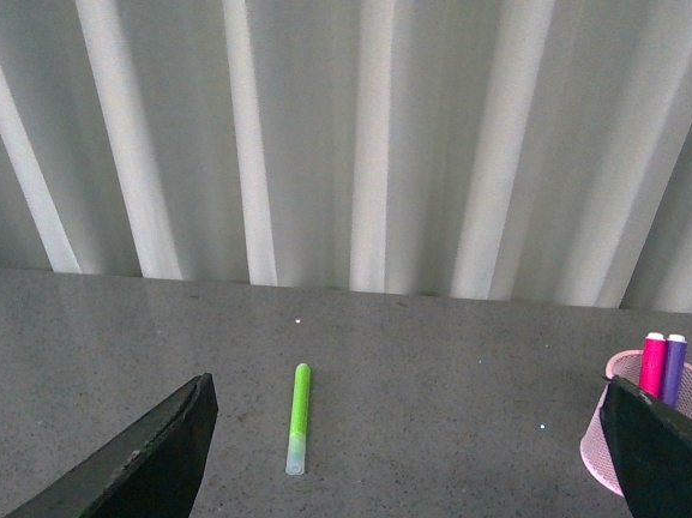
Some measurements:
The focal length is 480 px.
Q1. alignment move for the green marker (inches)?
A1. Correction is 2.6 inches left and 10.3 inches down.

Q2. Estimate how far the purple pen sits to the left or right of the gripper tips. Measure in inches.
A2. Approximately 9.1 inches right.

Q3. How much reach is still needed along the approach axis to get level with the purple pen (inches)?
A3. Roughly 8.5 inches ahead of the tips.

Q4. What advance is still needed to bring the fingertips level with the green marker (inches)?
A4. 9.7 inches more.

